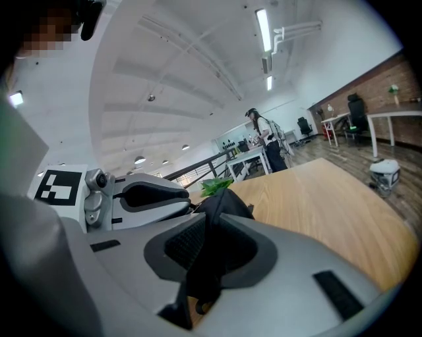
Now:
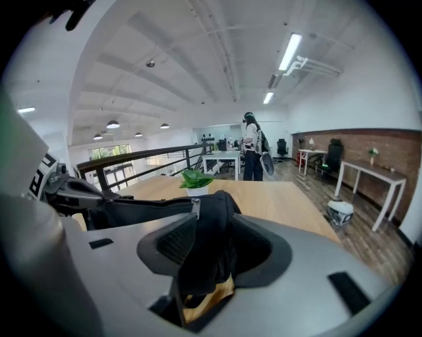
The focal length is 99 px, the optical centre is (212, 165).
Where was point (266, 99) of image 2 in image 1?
[268, 85]
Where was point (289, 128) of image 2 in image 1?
[303, 104]
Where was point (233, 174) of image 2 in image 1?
[263, 172]
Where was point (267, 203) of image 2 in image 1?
[297, 190]
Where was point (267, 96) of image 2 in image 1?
[268, 82]
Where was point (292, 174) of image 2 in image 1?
[324, 151]
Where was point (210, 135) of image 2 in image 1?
[229, 141]
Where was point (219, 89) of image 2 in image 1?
[220, 96]
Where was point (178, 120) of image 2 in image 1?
[195, 138]
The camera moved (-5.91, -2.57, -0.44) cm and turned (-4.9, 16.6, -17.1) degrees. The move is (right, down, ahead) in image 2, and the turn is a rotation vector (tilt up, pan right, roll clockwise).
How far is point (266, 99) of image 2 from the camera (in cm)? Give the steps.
Same point in image 1: (268, 85)
Lens distortion: too large to triangulate
Estimated depth ~ 344.7 cm
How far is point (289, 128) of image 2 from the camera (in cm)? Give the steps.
Same point in image 1: (303, 104)
Lens distortion: too large to triangulate
Estimated depth ~ 438.2 cm
